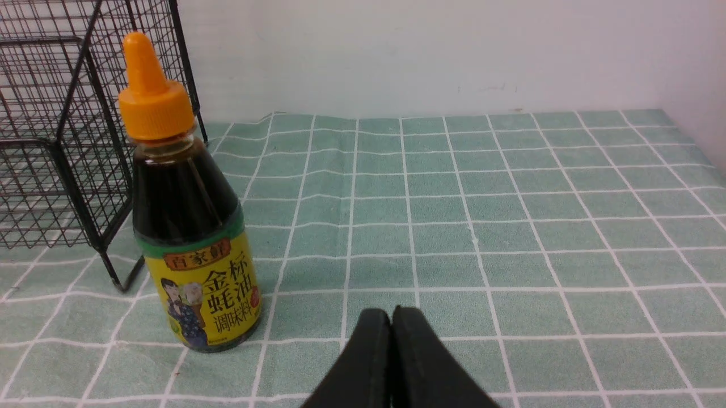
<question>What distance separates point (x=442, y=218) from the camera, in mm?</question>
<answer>418 millimetres</answer>
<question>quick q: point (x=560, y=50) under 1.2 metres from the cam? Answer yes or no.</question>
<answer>Yes</answer>
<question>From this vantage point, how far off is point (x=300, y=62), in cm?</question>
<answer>53.2 centimetres</answer>
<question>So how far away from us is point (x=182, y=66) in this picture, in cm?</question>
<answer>50.1 centimetres</answer>
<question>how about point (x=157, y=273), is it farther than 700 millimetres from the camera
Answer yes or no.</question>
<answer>No</answer>
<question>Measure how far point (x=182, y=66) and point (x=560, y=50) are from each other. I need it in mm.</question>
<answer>378 millimetres</answer>
